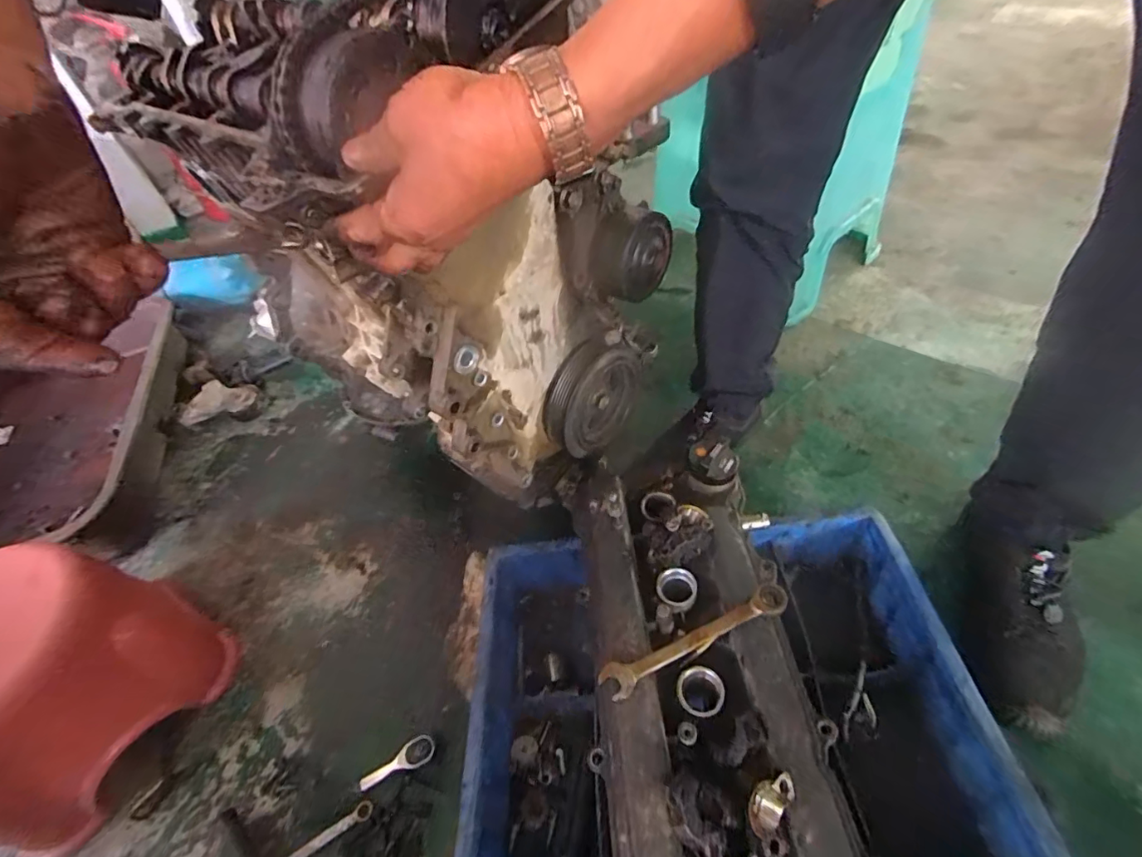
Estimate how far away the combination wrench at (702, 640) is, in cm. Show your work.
Edge pixels: (601, 684), (785, 592)
Real span parallel to the image plane ≈ 16.7 cm
Span in the image = √((785 − 601)² + (684 − 592)²) = 206 px
Focal length ≈ 510 px
Depth = focal length × real span ÷ span in the image = 510 × 16.7 ÷ 206 = 41.3 cm
